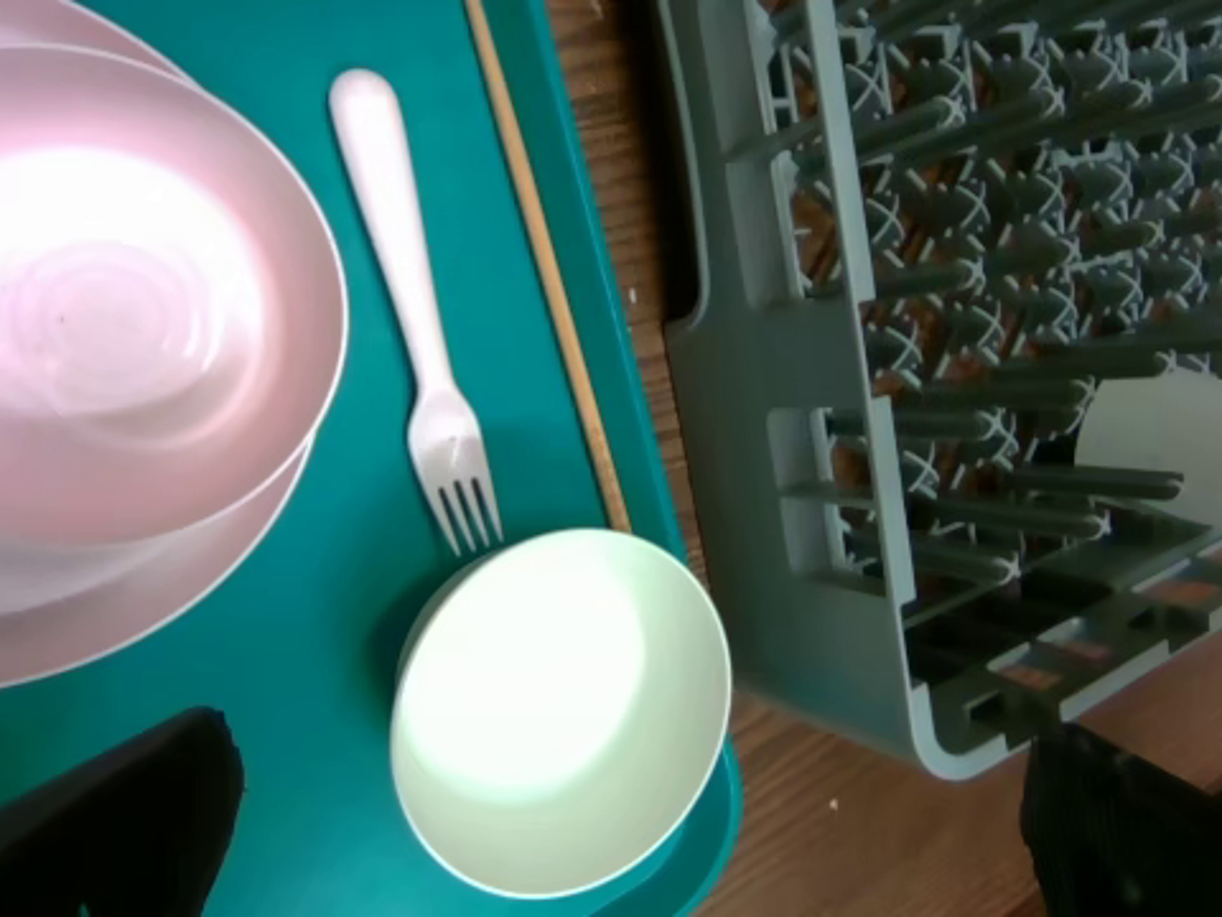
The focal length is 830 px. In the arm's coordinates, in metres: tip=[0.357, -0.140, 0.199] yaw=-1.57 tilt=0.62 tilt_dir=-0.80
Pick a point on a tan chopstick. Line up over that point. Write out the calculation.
Tan chopstick: at (543, 255)
Spot straight below the gripper: (352, 535)
Gap right in the image ≈ 0.066 m
Gap up in the image ≈ 0.099 m
Image right, in the arm's axes = (cos(yaw), sin(yaw)) = (cos(-1.57), sin(-1.57)) = (0.001, -1.000)
Image up, in the arm's axes = (-sin(yaw), cos(yaw)) = (1.000, 0.001)
Move = gap right × image right + gap up × image up = 0.066 × (0.001, -1.000) + 0.099 × (1.000, 0.001) = (0.099, -0.066) m
Goal = tip + move = (0.357, -0.140) + (0.099, -0.066) = (0.456, -0.206) m
Distance to move = √(0.099² + (-0.066)²) = 0.119 m
Lined up before the move (within 0.02 m)? 0.119 ≥ 0.02, so no
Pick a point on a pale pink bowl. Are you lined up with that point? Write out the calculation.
Pale pink bowl: at (59, 284)
Spot straight below the gripper: (352, 535)
Gap right in the image ≈ -0.081 m
Gap up in the image ≈ 0.077 m
Image right, in the arm's axes = (cos(yaw), sin(yaw)) = (cos(-1.57), sin(-1.57)) = (0.001, -1.000)
Image up, in the arm's axes = (-sin(yaw), cos(yaw)) = (1.000, 0.001)
Move = gap right × image right + gap up × image up = -0.081 × (0.001, -1.000) + 0.077 × (1.000, 0.001) = (0.077, 0.081) m
Goal = tip + move = (0.357, -0.140) + (0.077, 0.081) = (0.434, -0.059) m
Distance to move = √(0.077² + 0.081²) = 0.112 m
Lined up (within 0.02 m)? 0.112 ≥ 0.02, so no
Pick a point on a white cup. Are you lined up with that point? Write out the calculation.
White cup: at (1205, 444)
Spot straight below the gripper: (352, 535)
Gap right in the image ≈ 0.344 m
Gap up in the image ≈ 0.033 m
Image right, in the arm's axes = (cos(yaw), sin(yaw)) = (cos(-1.57), sin(-1.57)) = (0.001, -1.000)
Image up, in the arm's axes = (-sin(yaw), cos(yaw)) = (1.000, 0.001)
Move = gap right × image right + gap up × image up = 0.344 × (0.001, -1.000) + 0.033 × (1.000, 0.001) = (0.033, -0.344) m
Goal = tip + move = (0.357, -0.140) + (0.033, -0.344) = (0.390, -0.484) m
Distance to move = √(0.033² + (-0.344)²) = 0.346 m
Lined up (within 0.02 m)? 0.346 ≥ 0.02, so no
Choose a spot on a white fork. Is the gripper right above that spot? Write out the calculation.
White fork: at (408, 284)
Spot straight below the gripper: (352, 535)
Gap right in the image ≈ 0.017 m
Gap up in the image ≈ 0.084 m
Image right, in the arm's axes = (cos(yaw), sin(yaw)) = (cos(-1.57), sin(-1.57)) = (0.001, -1.000)
Image up, in the arm's axes = (-sin(yaw), cos(yaw)) = (1.000, 0.001)
Move = gap right × image right + gap up × image up = 0.017 × (0.001, -1.000) + 0.084 × (1.000, 0.001) = (0.084, -0.017) m
Goal = tip + move = (0.357, -0.140) + (0.084, -0.017) = (0.441, -0.157) m
Distance to move = √(0.084² + (-0.017)²) = 0.086 m
Lined up (within 0.02 m)? 0.086 ≥ 0.02, so no
